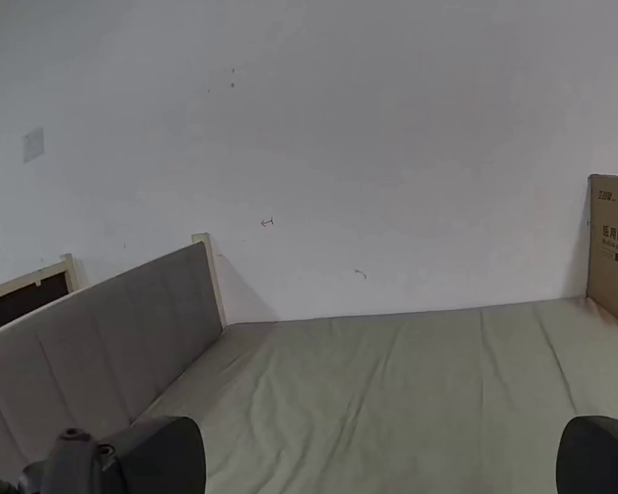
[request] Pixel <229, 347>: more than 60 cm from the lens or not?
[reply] yes
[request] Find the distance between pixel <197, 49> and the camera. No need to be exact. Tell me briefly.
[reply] Pixel <197, 49> sits about 122 cm away.
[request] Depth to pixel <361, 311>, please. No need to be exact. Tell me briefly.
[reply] Looks like 128 cm.
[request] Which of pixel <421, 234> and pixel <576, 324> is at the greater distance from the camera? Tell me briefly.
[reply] My answer is pixel <421, 234>.
